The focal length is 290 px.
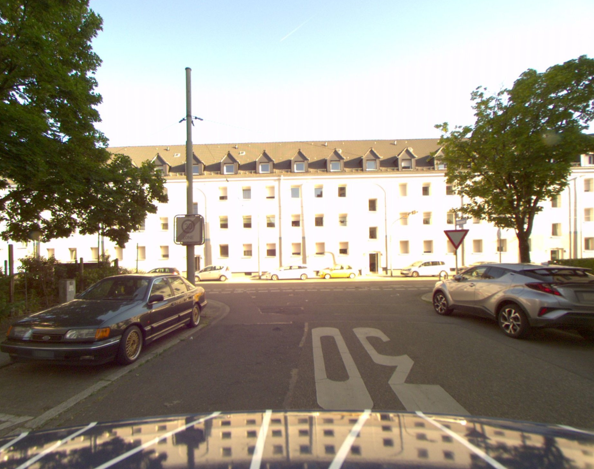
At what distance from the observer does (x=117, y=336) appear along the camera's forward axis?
398cm

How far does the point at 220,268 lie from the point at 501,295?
24.4 meters

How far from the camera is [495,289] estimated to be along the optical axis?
22.2 feet

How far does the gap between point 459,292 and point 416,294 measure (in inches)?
292

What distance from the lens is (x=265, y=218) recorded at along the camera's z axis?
31.4m

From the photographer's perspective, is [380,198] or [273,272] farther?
[380,198]

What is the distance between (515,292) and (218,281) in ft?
81.0

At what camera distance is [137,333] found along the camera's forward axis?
454 cm

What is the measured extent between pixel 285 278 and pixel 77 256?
2292 cm

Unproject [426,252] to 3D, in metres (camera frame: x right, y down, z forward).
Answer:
(13.68, 2.13, 32.89)

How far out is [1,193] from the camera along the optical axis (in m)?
9.74

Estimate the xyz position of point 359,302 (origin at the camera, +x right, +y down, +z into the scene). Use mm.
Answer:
(2514, 2799, 12078)

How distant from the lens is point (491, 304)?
6.82 meters

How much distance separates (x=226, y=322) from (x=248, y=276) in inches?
898

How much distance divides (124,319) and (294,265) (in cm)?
2422

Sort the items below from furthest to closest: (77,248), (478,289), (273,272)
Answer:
1. (77,248)
2. (273,272)
3. (478,289)

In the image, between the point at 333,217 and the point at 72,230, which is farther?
the point at 333,217

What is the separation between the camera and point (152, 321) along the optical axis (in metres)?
4.99

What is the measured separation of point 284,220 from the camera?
31.6 m

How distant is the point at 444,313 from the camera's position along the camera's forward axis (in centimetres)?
864

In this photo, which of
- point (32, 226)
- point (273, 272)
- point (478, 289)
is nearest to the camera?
point (478, 289)

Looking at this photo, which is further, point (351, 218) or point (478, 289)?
point (351, 218)

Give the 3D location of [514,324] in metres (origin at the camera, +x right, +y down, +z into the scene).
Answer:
(4.28, 1.81, 6.10)
